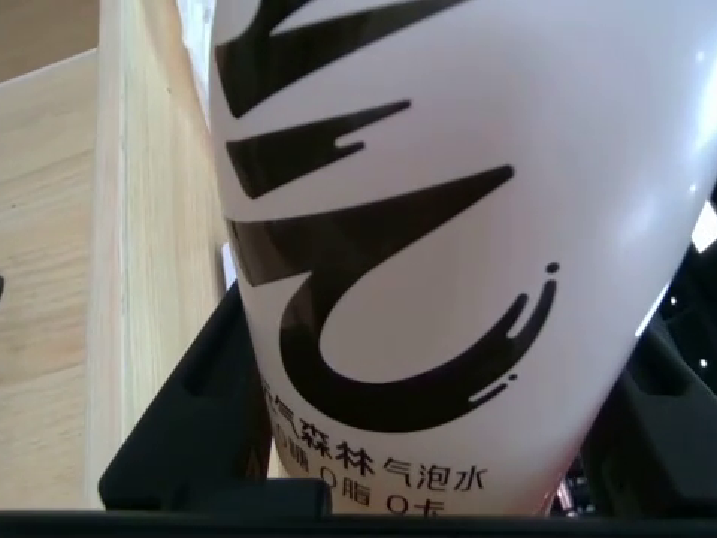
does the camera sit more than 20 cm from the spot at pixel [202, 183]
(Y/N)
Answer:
Y
